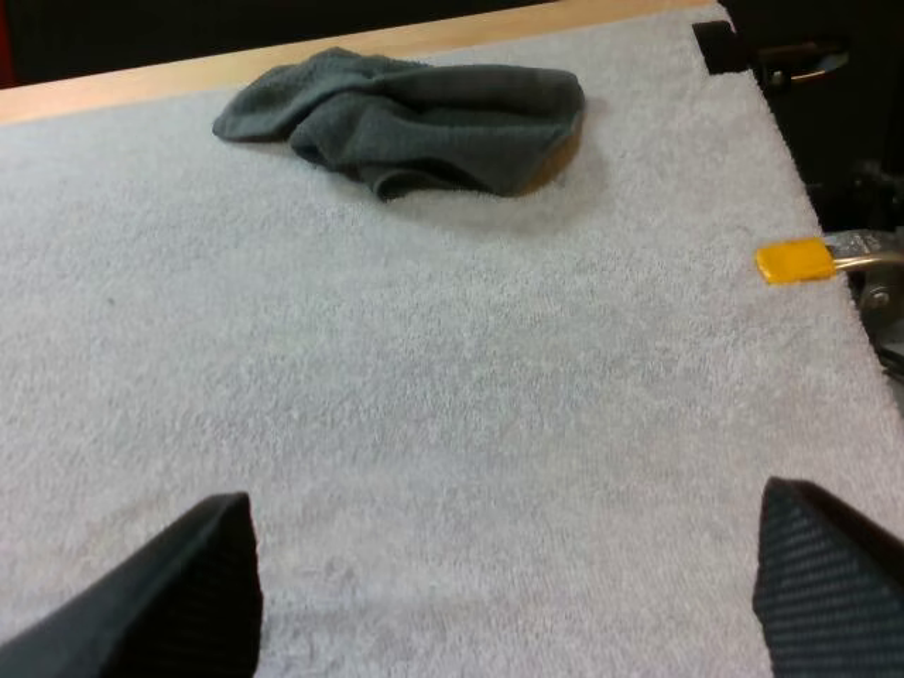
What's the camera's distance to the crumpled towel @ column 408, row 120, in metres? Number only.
0.485
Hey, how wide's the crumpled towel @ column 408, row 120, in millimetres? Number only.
78
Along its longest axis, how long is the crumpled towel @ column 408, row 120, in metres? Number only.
0.228
